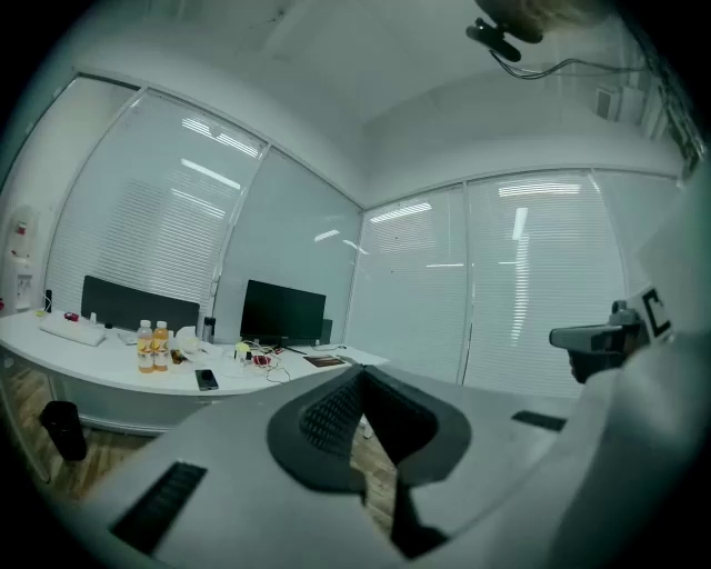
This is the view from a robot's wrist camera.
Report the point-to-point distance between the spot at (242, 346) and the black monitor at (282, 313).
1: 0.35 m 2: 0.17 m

1

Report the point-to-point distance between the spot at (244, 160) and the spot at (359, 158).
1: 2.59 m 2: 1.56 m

2

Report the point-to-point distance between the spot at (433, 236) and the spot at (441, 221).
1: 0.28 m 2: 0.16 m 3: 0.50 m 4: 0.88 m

2

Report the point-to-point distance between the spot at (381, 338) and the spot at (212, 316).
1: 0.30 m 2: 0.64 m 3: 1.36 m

3

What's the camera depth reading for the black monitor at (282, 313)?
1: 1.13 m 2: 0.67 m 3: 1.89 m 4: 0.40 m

1

